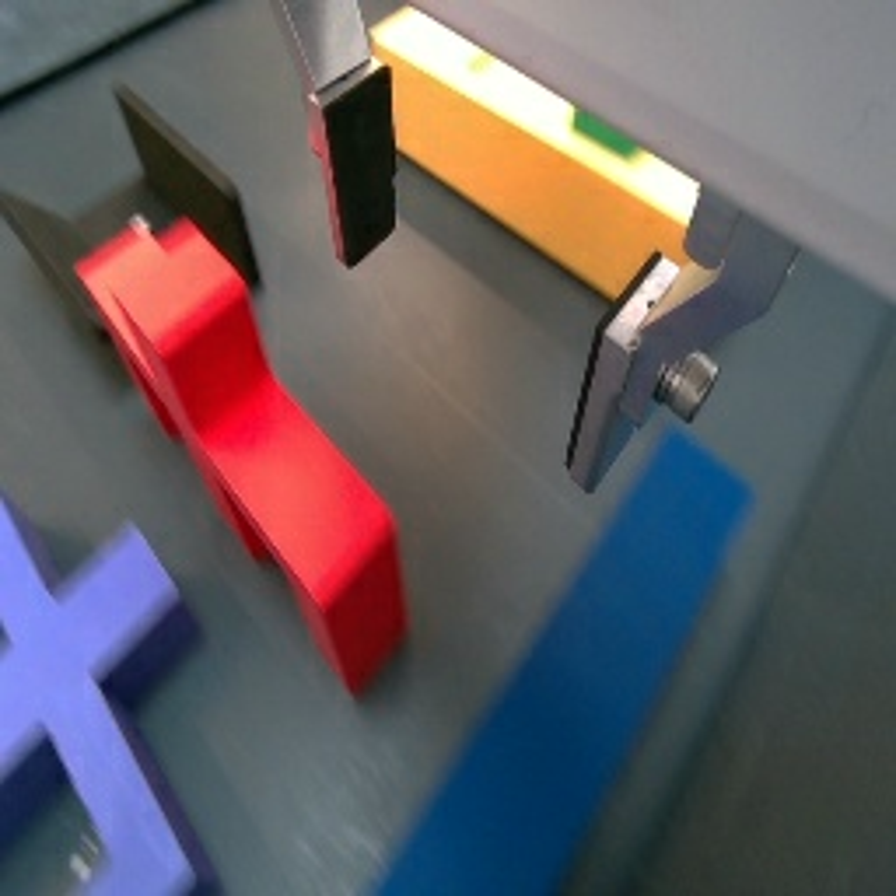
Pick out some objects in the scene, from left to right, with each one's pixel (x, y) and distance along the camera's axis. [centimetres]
1. purple cross-shaped block: [82, 649]; 18.7 cm
2. red plastic block: [176, 313]; 16.0 cm
3. black plastic bracket: [176, 180]; 31.1 cm
4. yellow block: [467, 117]; 31.1 cm
5. blue bar: [540, 768]; 16.2 cm

